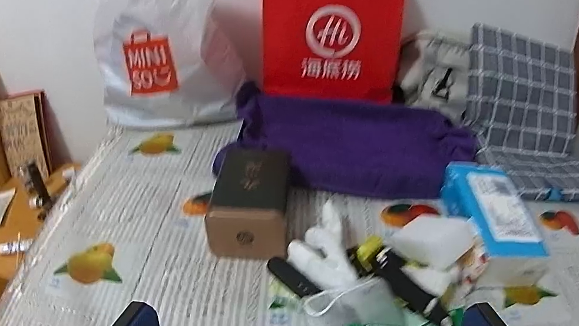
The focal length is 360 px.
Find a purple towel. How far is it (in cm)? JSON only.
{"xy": [353, 145], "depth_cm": 56.0}
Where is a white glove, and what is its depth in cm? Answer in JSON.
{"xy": [326, 254], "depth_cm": 33.1}
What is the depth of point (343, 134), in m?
0.583
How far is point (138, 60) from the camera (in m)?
0.467
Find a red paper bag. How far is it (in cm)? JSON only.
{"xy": [332, 23], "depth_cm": 52.5}
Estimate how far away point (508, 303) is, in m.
0.346
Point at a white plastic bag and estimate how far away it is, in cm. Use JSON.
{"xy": [158, 34], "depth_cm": 44.0}
